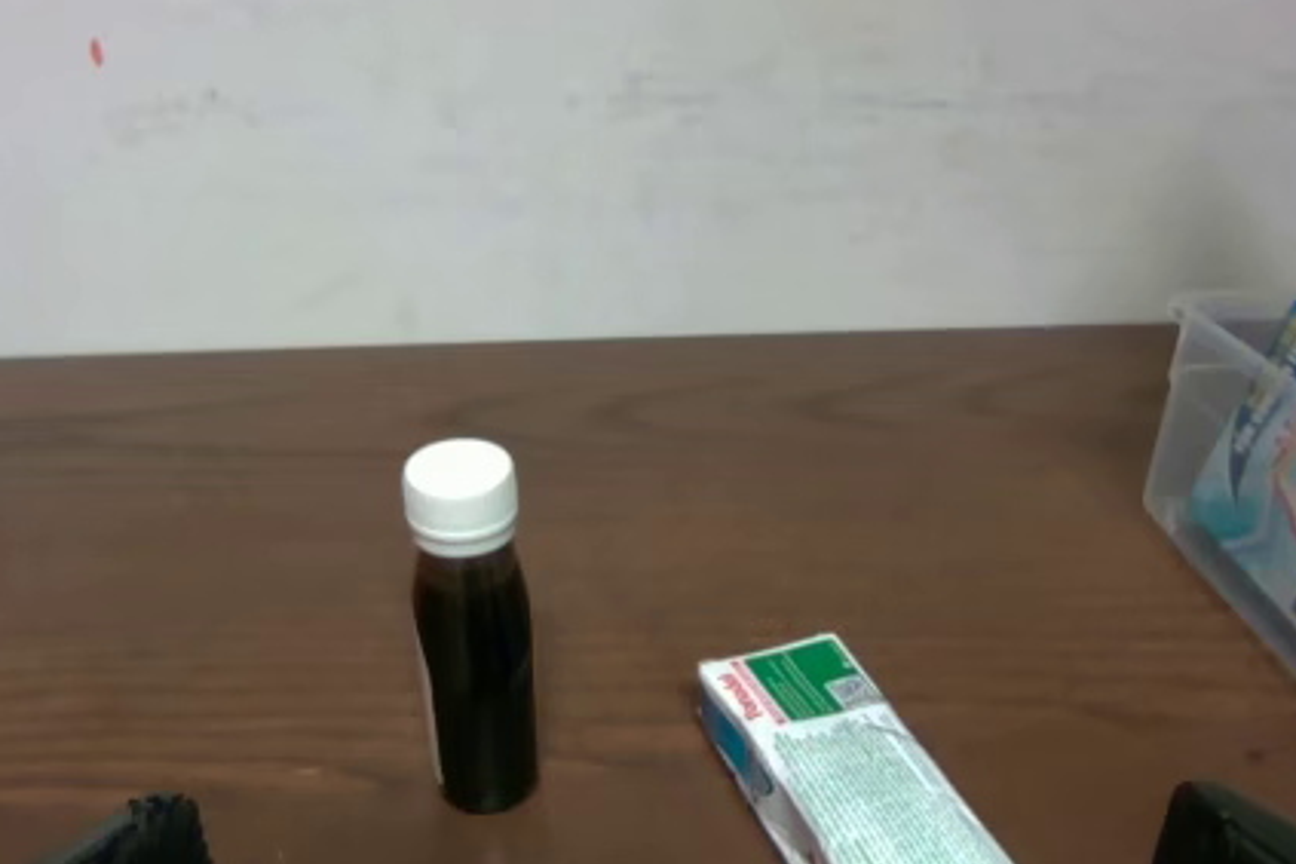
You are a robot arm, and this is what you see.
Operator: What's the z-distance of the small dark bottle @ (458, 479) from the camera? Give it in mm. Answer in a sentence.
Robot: The distance from the camera to the small dark bottle @ (458, 479) is 258 millimetres.
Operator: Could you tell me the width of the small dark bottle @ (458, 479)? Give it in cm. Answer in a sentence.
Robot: The small dark bottle @ (458, 479) is roughly 3.0 centimetres across.
